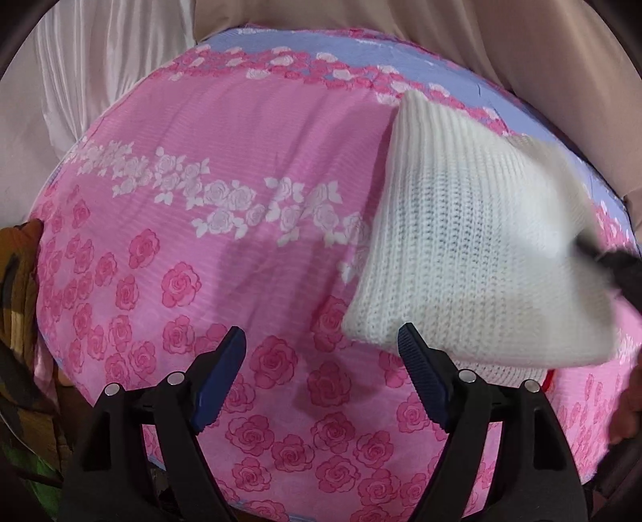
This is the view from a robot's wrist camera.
Input: Distance of the spot at pixel (470,156) from the lens in inches?
Output: Around 5.6 inches.
Input: Tell me the distance from the viewpoint to the spot at pixel (356,92). I need it in inches.
Output: Around 9.5 inches.
Input: In this image, is the spot at pixel (456,333) over 3 inches away from the camera?
Output: Yep.
Input: Not the pixel distance, the real one: how far is the spot at pixel (456,333) from the spot at pixel (403,378) in inches?
Output: Around 2.2 inches.
